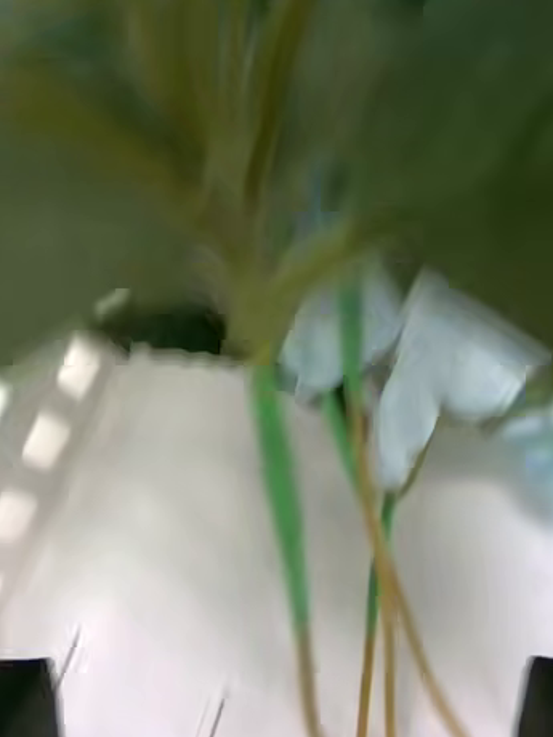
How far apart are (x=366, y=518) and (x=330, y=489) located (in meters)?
0.015

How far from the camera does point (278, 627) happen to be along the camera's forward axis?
20.5cm

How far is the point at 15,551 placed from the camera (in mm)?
204

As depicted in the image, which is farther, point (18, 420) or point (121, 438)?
point (121, 438)

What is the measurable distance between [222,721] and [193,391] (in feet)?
0.357

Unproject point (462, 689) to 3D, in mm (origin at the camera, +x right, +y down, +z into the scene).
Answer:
(59, 102, 196)

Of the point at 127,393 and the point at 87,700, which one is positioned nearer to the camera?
the point at 87,700

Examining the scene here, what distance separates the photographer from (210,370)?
0.233 m

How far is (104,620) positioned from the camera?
0.207m

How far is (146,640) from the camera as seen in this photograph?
205 mm

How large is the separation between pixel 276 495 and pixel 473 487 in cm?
6.8

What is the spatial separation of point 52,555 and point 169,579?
41mm

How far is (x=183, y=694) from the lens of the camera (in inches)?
7.84

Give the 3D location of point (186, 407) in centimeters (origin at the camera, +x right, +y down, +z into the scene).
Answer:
(-3.2, 1.4, 22.9)

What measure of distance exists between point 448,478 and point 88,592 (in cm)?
12.8

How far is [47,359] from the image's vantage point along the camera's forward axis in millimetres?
192

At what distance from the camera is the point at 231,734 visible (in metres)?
0.195

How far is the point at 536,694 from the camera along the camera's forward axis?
0.103m

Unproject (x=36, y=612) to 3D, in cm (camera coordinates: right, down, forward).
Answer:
(-7.9, 8.1, 20.8)

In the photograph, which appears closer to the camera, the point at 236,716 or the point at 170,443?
the point at 236,716

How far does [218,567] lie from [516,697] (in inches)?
4.06
